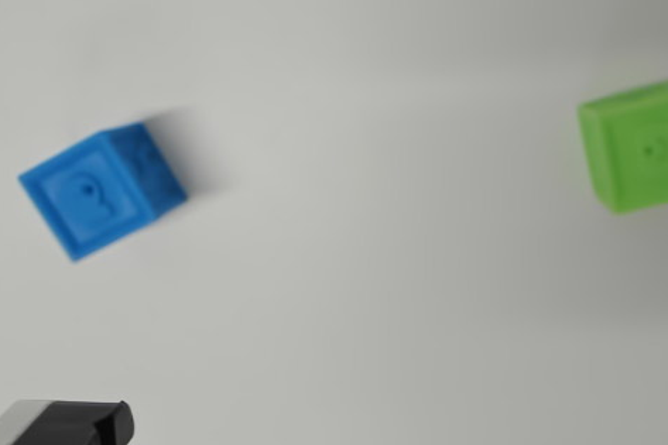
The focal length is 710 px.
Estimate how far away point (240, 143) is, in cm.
42.5
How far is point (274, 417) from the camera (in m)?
0.47
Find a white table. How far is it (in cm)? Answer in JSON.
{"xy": [394, 319], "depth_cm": 44.9}
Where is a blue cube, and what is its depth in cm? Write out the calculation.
Position in the image: (102, 190)
Edge pixels: (46, 221), (165, 155)
Span in the image = √((165 − 46)² + (221 − 155)²) = 136 px
Physical span ≈ 7.3 cm
Distance = focal length × physical span ÷ span in the image = 710 × 7.3 ÷ 136 = 38.1 cm
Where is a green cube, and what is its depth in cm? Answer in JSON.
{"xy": [648, 147], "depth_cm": 37.0}
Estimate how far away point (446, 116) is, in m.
0.42
